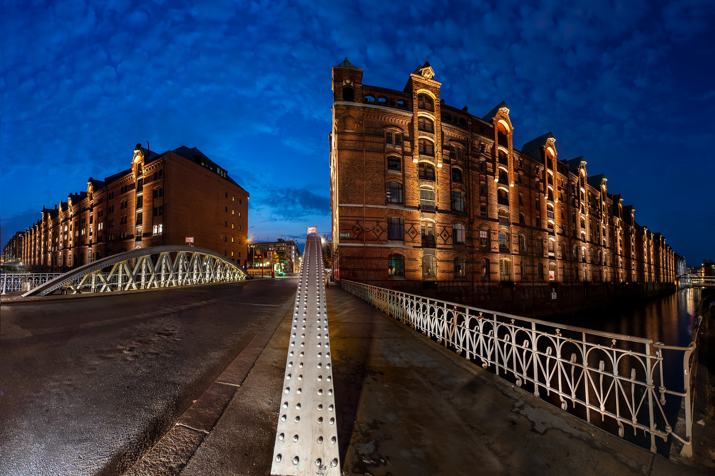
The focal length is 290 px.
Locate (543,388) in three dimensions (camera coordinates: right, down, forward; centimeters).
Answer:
(809, 656, 1265)

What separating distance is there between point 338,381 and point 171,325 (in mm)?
6477

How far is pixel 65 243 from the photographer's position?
2576 inches

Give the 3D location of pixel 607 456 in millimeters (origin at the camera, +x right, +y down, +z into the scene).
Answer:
(2333, 2044, 2727)

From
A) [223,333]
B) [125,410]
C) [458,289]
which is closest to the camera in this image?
[125,410]

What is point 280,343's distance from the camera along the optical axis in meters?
6.26

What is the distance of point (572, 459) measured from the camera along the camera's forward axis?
2.69 metres

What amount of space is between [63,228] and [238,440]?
3634 inches

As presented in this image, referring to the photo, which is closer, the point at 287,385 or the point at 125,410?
the point at 287,385

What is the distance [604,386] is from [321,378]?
14824 millimetres

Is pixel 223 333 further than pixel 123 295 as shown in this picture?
No

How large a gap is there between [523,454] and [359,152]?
22139 millimetres

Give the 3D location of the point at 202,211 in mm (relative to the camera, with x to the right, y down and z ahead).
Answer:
(-22807, -3872, 43000)

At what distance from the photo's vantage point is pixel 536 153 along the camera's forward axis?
3431 centimetres

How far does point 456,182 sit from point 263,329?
22.9 m

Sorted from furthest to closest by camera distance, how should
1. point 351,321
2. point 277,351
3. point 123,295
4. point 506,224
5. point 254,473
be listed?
point 506,224
point 123,295
point 351,321
point 277,351
point 254,473

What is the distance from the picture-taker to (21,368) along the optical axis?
5.00 meters

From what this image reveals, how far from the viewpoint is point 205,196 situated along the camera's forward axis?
143 ft

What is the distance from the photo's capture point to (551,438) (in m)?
3.02

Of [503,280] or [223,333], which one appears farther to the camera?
[503,280]

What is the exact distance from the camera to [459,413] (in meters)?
3.52

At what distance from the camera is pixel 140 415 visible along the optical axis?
141 inches

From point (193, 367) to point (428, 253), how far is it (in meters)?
21.1
